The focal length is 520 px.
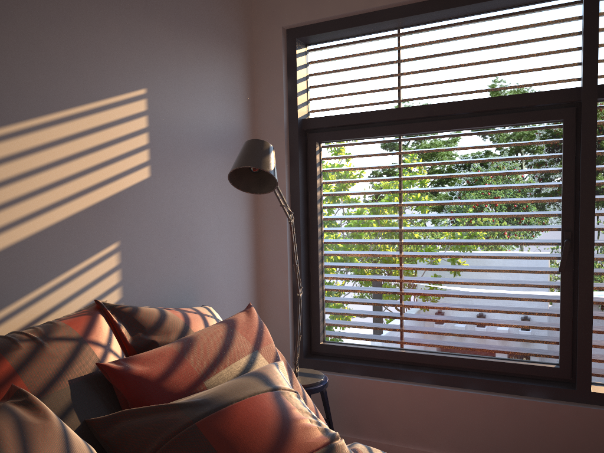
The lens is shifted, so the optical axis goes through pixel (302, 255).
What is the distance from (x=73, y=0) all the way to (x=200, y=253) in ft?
3.90

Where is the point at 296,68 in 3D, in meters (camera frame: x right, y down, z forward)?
(-0.03, -1.05, 2.93)

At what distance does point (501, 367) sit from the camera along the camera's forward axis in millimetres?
2635

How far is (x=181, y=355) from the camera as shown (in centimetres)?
166

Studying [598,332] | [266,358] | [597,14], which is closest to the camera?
[266,358]

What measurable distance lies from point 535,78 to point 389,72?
0.73m

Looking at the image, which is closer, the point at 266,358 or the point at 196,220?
the point at 266,358

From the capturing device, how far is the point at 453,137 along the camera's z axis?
106 inches

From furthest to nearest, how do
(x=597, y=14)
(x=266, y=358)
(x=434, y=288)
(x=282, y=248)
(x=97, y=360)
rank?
(x=282, y=248) → (x=434, y=288) → (x=597, y=14) → (x=266, y=358) → (x=97, y=360)

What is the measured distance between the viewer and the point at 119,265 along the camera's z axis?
2114 millimetres

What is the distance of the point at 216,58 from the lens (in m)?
2.67

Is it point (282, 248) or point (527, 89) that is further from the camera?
point (282, 248)

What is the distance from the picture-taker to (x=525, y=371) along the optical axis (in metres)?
2.59

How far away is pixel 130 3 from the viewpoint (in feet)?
7.04

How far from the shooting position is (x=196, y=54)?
8.31 ft

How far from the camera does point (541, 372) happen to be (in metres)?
2.55

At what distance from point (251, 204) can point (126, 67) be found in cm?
107

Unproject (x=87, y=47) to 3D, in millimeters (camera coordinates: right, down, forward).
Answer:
(-805, -778, 1956)

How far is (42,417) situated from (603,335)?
2.38 meters

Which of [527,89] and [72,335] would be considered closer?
[72,335]

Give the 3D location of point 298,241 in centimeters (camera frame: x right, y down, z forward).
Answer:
(-2, -8, 301)

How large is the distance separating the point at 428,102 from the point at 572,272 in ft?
3.64

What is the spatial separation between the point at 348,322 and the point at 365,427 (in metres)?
0.59
